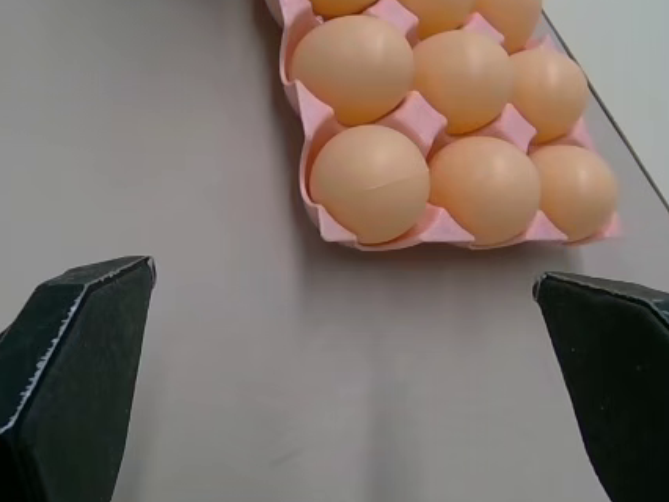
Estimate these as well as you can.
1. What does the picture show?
A pink carton of light brown eggs sits on a plain grey surface, with two dark gripper fingers at the sides of the view.
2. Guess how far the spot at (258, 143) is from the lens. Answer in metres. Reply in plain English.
Around 0.228 m.
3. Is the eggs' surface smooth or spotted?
Smooth
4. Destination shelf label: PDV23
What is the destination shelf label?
It is PDV23.
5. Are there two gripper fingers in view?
Yes, one is on the left and one is on the right.
